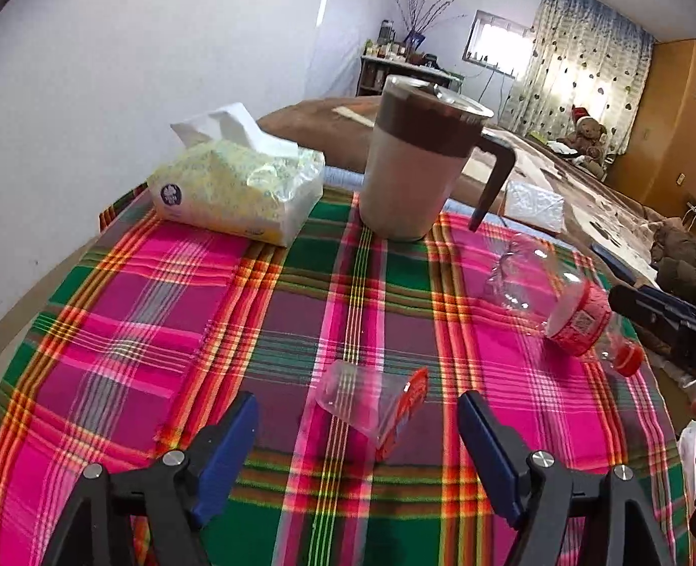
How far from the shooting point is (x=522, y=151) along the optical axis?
1.111 meters

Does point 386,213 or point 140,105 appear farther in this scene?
point 140,105

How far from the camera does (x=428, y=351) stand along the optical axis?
0.186 m

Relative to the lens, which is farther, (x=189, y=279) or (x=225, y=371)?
(x=189, y=279)

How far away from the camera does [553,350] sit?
20.6 cm

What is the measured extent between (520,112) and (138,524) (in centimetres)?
274.6

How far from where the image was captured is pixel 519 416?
159 millimetres

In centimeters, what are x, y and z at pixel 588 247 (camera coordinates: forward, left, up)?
(53.3, -52.6, 9.4)

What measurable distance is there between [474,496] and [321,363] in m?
0.111

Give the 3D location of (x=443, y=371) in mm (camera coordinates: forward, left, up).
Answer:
(177, -58, -53)

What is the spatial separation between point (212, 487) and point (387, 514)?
8.8 centimetres

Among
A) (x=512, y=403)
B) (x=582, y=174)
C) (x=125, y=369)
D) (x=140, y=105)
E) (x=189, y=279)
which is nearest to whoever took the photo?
(x=125, y=369)

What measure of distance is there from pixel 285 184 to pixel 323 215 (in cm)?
7.0

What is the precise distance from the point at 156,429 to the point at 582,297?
0.904 ft

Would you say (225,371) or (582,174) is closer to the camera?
(225,371)

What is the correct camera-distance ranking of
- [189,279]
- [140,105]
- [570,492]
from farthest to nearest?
[140,105] > [189,279] > [570,492]

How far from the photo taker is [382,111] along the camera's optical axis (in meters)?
0.214

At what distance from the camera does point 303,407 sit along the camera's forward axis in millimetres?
146

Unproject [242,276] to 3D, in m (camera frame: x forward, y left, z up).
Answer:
(0.207, 0.073, 0.005)

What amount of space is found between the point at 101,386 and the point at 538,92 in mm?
2765

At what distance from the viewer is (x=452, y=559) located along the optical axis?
95 mm

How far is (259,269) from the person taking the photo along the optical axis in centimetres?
21.5

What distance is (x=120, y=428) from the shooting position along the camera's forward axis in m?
0.114
